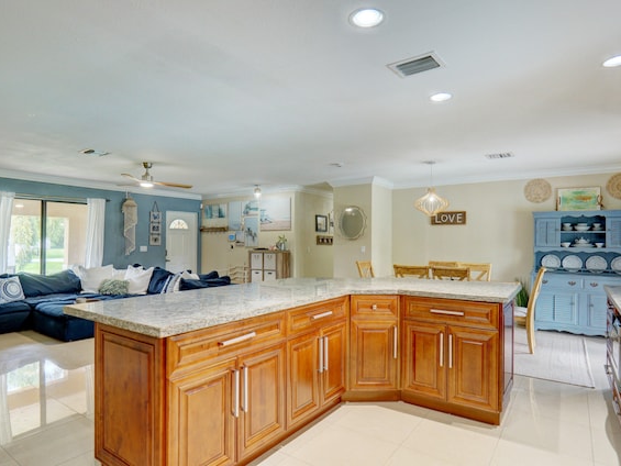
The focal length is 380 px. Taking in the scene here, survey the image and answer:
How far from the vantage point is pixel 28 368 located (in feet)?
12.9

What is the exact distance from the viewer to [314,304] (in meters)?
2.74

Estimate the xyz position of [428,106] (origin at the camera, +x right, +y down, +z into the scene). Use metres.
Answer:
(0.99, -1.06, 3.18)

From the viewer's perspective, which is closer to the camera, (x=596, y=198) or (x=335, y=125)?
(x=335, y=125)

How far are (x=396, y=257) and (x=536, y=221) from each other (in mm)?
2514

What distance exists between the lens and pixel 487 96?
296 centimetres

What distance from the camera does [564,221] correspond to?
5.78 metres

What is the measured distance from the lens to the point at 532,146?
4497 millimetres

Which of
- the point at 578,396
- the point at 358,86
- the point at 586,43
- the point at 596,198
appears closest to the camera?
the point at 586,43

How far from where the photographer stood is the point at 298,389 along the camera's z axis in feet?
8.45

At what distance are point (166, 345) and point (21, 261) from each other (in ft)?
21.6

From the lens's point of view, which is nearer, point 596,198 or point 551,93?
point 551,93

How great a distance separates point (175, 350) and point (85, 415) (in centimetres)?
176

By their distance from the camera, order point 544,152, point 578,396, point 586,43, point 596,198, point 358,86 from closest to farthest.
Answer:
1. point 586,43
2. point 358,86
3. point 578,396
4. point 544,152
5. point 596,198

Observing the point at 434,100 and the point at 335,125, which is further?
the point at 335,125

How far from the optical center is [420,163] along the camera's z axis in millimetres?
5495

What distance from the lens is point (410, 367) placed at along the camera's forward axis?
10.0 ft

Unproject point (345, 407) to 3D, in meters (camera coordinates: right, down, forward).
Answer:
(0.28, 1.39, 3.02)

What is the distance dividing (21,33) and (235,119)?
1.70 metres

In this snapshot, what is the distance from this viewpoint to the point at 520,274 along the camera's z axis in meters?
6.22

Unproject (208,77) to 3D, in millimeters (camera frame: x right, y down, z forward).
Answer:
(-712, -1081, 2614)

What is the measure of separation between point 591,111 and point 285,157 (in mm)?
3350

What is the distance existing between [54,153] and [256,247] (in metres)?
4.47
